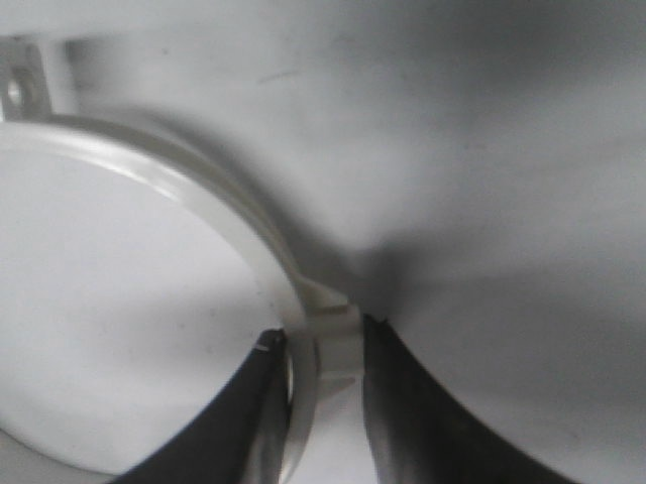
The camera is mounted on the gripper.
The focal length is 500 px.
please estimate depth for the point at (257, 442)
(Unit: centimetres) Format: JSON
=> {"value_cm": 7.3}
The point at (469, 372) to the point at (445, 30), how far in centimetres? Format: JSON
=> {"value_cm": 8.6}
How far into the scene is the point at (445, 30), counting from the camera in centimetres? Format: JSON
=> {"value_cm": 11.1}
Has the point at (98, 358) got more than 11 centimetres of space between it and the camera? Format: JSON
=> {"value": true}
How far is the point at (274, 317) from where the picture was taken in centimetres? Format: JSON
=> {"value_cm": 13.6}
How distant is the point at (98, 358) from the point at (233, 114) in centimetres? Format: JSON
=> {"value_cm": 8.2}
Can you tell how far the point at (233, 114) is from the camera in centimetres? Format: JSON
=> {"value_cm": 12.1}
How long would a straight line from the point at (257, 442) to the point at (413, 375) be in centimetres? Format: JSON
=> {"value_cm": 3.0}
